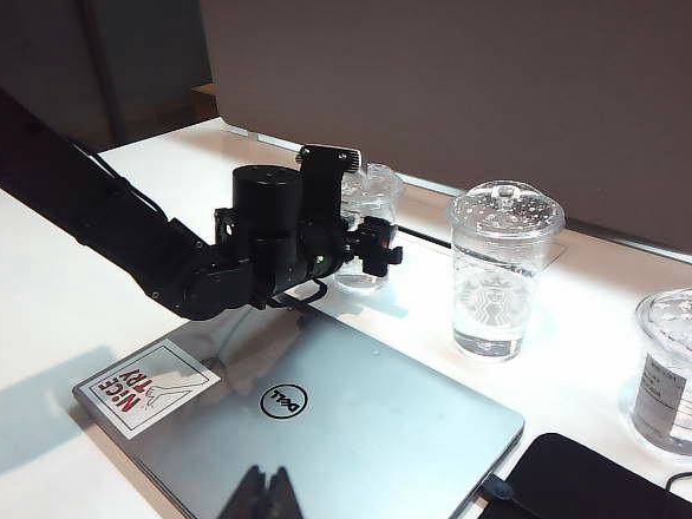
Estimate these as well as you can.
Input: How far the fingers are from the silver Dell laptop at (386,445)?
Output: Approx. 33.1cm
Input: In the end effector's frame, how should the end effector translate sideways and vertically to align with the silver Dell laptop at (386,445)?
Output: 5.4cm right, 23.9cm down
